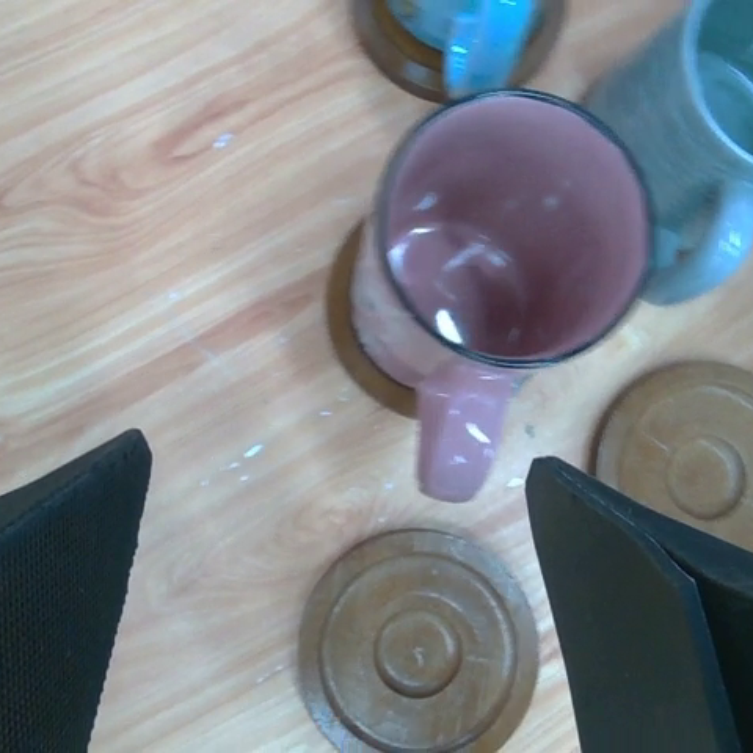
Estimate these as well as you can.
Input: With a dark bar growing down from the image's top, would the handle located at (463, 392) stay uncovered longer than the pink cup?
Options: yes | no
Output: yes
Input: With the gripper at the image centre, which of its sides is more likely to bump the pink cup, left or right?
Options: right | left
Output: right
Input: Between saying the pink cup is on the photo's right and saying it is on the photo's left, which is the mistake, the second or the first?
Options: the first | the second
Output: the second
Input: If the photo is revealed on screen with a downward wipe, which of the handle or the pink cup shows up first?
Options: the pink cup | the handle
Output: the pink cup
